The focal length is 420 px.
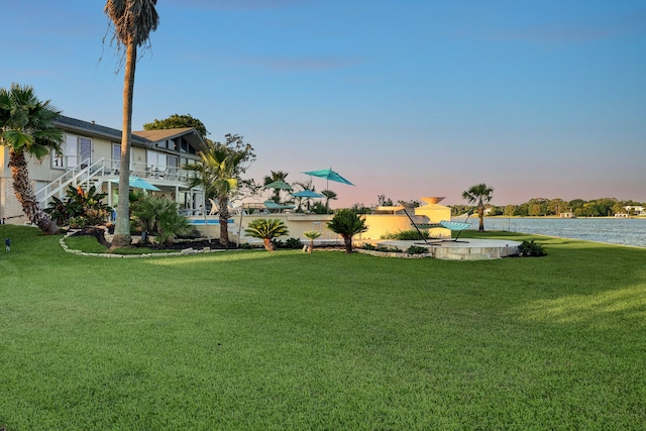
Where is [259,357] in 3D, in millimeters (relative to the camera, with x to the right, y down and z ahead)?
(-648, 1461, 4309)

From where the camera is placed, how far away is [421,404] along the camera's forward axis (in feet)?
10.7

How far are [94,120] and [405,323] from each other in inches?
1140

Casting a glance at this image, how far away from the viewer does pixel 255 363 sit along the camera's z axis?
414cm

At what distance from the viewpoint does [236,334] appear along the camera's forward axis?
16.9 ft

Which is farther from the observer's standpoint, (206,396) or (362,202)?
(362,202)

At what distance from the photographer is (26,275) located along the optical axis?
9922 millimetres

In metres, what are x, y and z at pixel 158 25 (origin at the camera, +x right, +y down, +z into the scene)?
(-6.45, -7.46, 16.50)

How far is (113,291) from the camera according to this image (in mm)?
8047

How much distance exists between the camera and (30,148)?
51.0ft

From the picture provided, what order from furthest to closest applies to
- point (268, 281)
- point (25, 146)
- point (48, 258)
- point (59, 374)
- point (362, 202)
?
point (362, 202) > point (25, 146) > point (48, 258) > point (268, 281) > point (59, 374)

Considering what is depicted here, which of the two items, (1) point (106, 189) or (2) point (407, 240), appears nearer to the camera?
(2) point (407, 240)

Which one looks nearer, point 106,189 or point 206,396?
point 206,396

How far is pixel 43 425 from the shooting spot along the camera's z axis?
298 centimetres

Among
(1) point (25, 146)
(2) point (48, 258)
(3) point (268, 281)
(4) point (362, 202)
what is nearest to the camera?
(3) point (268, 281)

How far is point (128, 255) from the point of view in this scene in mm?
13945

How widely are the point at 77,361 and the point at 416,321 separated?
4088 mm

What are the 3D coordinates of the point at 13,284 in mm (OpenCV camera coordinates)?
(-6415, 1423, 8703)

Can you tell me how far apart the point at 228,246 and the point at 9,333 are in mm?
11254

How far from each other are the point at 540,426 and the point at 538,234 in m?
33.2

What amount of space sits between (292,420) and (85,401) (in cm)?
171

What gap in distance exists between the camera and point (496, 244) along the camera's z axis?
1505cm

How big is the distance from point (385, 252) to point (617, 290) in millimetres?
7077
